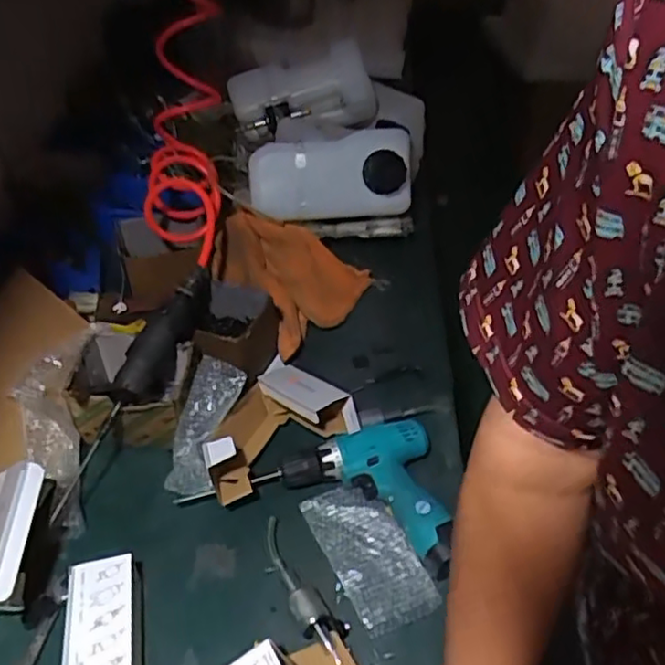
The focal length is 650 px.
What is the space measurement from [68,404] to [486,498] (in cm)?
54.2

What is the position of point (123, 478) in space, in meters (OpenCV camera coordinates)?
(-0.259, 0.181, 0.807)

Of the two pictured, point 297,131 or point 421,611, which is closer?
point 421,611

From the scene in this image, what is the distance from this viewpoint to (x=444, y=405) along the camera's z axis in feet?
2.841

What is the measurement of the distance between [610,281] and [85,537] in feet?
2.155

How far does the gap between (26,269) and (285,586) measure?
58.1 centimetres

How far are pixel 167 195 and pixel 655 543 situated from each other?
0.908 meters

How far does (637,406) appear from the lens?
266 mm

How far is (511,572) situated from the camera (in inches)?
16.08

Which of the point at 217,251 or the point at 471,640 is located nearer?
the point at 471,640

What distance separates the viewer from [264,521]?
74.9 centimetres

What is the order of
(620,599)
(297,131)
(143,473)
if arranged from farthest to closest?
(297,131) → (143,473) → (620,599)

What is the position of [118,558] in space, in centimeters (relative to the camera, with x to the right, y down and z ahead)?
(-21.8, 23.0, 66.1)

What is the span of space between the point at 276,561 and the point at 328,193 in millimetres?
608

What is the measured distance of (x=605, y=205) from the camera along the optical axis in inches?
10.18

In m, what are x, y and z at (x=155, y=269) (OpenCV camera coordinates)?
(-0.287, -0.103, 1.058)

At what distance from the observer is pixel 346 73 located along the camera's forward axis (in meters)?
1.191

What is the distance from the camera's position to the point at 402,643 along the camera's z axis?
0.651 meters

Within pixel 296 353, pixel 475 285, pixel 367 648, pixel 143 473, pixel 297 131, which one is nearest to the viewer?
pixel 475 285

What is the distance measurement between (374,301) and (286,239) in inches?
6.76

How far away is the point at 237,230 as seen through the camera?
102.8cm

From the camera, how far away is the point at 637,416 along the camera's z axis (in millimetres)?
269

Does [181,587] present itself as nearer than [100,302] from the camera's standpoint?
Yes
